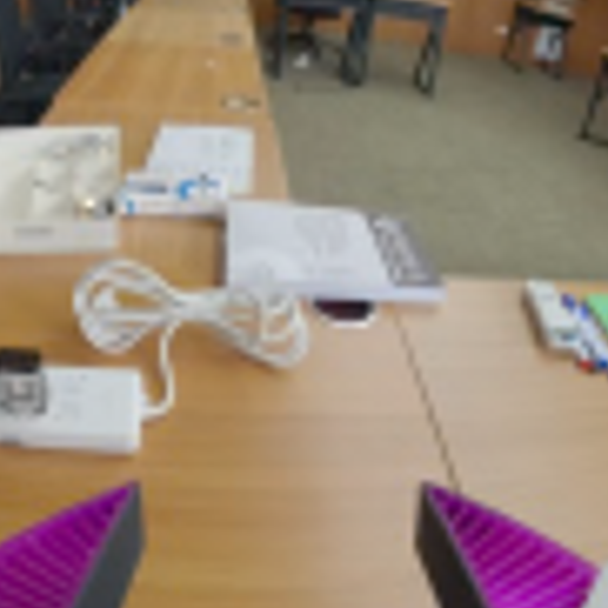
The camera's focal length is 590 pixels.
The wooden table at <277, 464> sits 527 mm from the camera.
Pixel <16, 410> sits 481 mm from the camera.
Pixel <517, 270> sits 2346 mm from the camera.
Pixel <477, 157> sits 3300 mm from the camera.
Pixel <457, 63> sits 5312 mm from the camera.
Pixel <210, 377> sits 601 mm from the camera.
